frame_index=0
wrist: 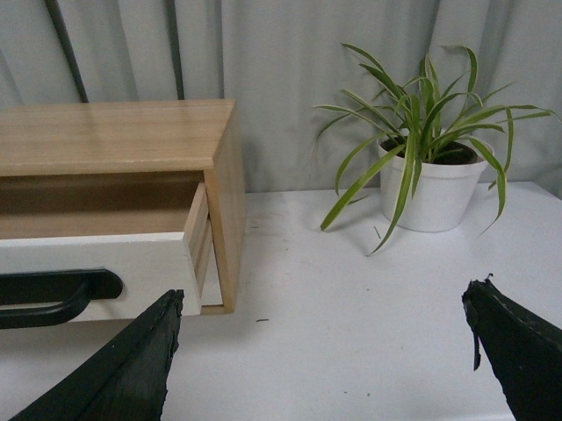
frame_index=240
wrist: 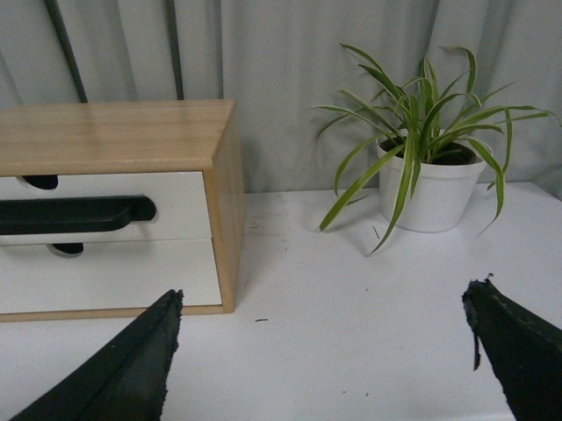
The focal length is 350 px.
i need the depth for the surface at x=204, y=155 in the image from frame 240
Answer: around 33.5 cm
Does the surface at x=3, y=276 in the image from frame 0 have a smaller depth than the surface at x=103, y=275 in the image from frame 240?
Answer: yes
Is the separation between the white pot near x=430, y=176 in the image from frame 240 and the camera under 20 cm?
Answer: no
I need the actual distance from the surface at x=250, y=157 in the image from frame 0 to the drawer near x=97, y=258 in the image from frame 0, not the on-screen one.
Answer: around 45.4 cm
